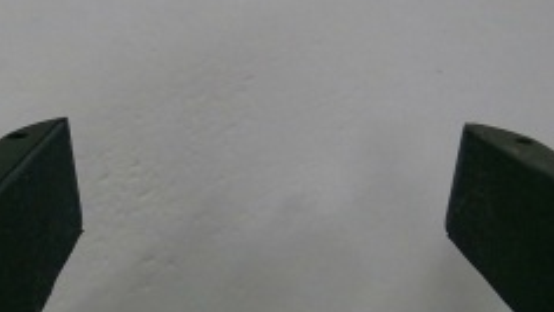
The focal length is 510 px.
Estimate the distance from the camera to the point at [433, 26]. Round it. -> 6 in
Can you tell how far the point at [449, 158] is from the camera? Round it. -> 5 in
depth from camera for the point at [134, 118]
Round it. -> 6 in
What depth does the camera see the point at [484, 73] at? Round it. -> 6 in
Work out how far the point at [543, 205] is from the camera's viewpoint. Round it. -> 3 in
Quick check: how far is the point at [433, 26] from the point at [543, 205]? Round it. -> 3 in
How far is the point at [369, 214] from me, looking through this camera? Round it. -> 5 in
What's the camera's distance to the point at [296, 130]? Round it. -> 6 in
